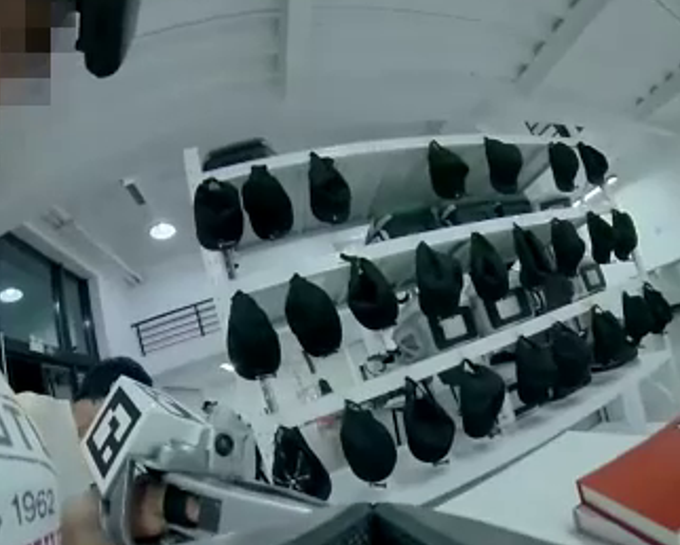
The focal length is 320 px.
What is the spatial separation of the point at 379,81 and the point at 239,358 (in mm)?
2143

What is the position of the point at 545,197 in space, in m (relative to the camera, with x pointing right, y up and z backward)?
(1.127, 0.464, -1.587)

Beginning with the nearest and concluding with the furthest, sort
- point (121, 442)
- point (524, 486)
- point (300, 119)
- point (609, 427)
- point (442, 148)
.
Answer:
1. point (121, 442)
2. point (524, 486)
3. point (442, 148)
4. point (609, 427)
5. point (300, 119)

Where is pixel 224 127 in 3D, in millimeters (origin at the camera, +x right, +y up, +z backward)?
(-761, 966, -2073)

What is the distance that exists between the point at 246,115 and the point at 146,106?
23.90 inches

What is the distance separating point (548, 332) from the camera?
41.27 inches

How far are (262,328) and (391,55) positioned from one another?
2.076 metres

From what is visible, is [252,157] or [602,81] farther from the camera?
[602,81]

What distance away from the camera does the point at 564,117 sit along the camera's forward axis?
2.549 metres

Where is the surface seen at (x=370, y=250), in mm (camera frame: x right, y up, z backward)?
(98, 73, -1046)

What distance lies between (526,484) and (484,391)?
423 mm

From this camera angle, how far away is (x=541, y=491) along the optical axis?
385 millimetres

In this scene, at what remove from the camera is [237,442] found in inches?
8.76

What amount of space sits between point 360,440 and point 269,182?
2.659 ft

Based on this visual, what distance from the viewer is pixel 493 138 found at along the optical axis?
51.38 inches

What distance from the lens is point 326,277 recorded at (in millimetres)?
1049

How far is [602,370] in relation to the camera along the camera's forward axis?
4.115 ft

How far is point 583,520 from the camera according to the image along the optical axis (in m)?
0.242

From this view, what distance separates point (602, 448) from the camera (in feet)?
1.350

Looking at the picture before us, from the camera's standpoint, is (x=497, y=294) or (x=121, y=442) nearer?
(x=121, y=442)

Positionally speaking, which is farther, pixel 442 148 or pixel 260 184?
pixel 442 148

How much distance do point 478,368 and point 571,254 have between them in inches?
27.22

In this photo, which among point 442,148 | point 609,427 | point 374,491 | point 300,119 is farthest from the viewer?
point 300,119
